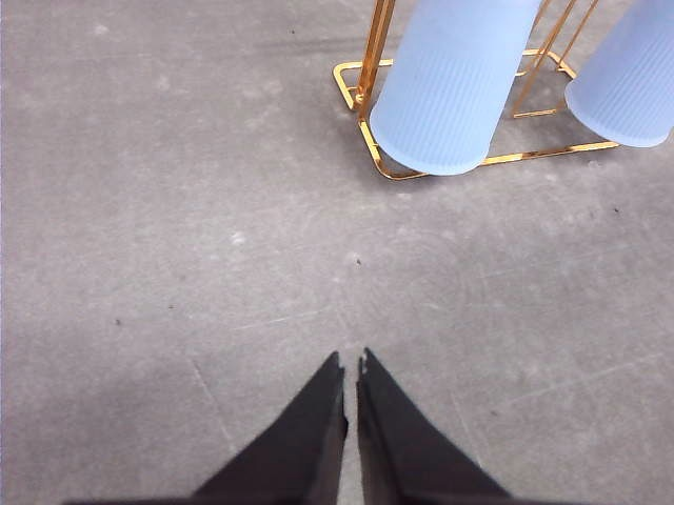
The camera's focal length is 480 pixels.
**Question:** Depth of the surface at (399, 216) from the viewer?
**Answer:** 0.34 m

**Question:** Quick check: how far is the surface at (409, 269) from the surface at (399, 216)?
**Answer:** 0.04 m

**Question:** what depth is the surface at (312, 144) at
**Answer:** 0.37 m

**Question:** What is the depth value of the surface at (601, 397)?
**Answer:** 0.29 m

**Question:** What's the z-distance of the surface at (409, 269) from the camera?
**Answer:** 0.32 m

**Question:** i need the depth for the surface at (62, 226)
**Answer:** 0.30 m

